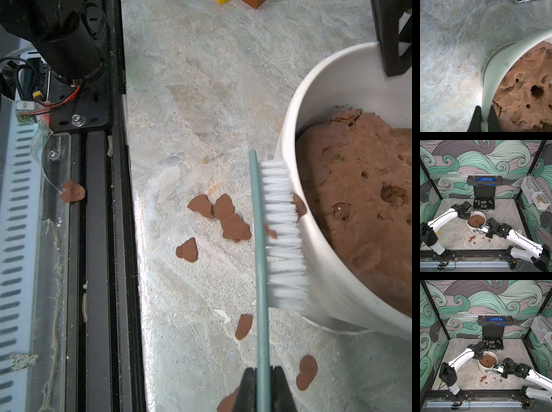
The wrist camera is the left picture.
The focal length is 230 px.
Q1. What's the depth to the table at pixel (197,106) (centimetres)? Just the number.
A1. 31.7

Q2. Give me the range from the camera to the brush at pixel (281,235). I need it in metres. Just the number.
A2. 0.103

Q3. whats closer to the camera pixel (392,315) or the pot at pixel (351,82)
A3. pixel (392,315)

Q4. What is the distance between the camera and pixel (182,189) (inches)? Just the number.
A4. 11.6

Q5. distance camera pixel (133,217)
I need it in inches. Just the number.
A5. 11.6

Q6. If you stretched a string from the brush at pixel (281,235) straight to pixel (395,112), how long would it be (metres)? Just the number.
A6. 0.175

